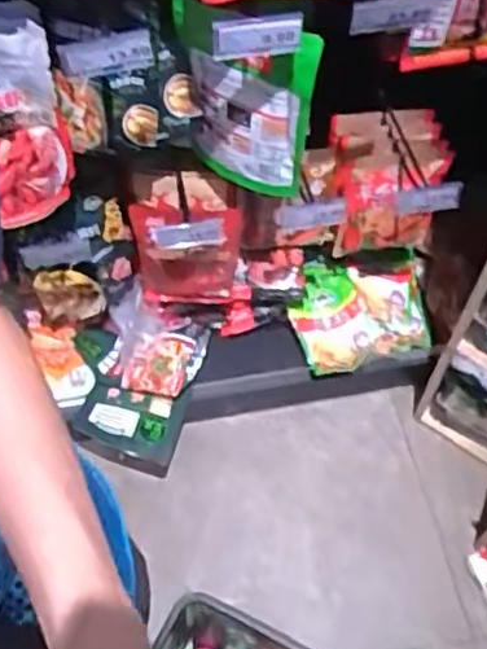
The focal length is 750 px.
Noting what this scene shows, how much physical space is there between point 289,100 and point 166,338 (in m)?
0.604

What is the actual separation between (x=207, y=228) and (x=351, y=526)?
72.0 cm

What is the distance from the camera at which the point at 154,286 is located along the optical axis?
55.30 inches

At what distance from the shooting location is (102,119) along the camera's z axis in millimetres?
1070

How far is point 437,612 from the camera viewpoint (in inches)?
56.54

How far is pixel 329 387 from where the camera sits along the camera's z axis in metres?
1.622

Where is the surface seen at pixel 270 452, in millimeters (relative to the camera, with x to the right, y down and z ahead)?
(53, 263, 1595)

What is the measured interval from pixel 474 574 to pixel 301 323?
55.5cm

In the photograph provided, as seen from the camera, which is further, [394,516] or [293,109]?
[394,516]

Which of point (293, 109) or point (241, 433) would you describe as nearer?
point (293, 109)

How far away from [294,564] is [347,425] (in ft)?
0.973

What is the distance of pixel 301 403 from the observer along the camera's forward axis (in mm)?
1613

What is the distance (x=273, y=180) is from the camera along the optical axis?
1103 mm

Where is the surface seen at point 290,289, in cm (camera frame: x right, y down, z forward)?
(9.1, -7.0, 148.2)

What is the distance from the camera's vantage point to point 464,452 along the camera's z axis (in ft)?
5.085

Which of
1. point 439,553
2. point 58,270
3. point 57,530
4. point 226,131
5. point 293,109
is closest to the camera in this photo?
point 57,530

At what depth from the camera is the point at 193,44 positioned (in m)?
0.974

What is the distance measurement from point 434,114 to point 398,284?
1.243 feet

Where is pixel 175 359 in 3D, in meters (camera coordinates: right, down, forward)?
(-0.129, 0.064, 1.420)

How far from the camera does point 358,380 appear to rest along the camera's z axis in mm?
1593

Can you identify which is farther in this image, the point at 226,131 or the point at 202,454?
the point at 202,454

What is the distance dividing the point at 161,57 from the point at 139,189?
0.278m

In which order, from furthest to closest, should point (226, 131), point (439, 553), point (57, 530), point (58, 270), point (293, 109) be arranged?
point (439, 553)
point (58, 270)
point (226, 131)
point (293, 109)
point (57, 530)
